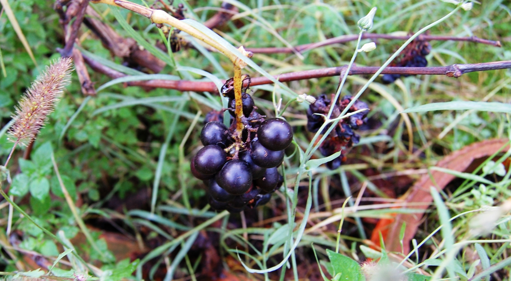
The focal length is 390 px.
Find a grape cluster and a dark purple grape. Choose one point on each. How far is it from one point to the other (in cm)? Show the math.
Grape cluster: at (241, 156), depth ≈ 17.9 cm
Dark purple grape: at (235, 177), depth ≈ 16.6 cm
Gap across the image ≈ 0.9 cm
Depth gap = 17.9 - 16.6 = 1.3 cm
Total distance = √(gap across the image² + depth gap²) = √(0.9² + 1.3²) = 1.6 cm
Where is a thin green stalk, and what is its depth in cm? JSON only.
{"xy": [394, 56], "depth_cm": 18.0}
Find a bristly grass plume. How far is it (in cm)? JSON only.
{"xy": [39, 101], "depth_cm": 19.2}
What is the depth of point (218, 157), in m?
0.173
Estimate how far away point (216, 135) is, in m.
0.181
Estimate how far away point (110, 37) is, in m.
0.277
